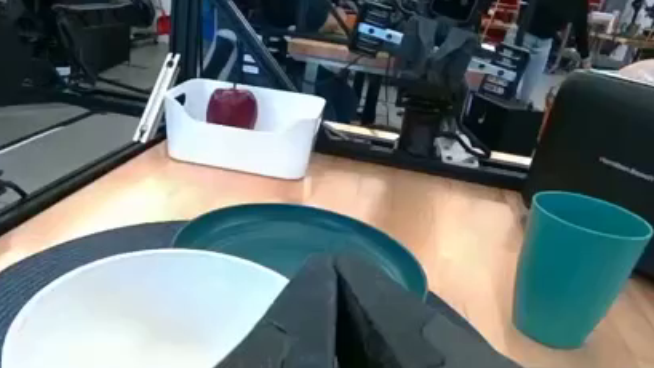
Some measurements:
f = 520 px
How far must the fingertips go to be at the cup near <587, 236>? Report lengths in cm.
roughly 31.0 cm
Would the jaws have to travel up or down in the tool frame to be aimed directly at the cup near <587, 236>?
down
